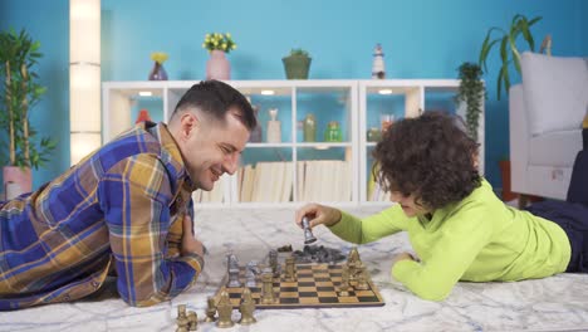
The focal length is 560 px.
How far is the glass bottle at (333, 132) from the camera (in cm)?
385.4
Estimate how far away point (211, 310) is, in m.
1.176
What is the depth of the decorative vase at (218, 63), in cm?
374.4
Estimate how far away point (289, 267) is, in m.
1.488
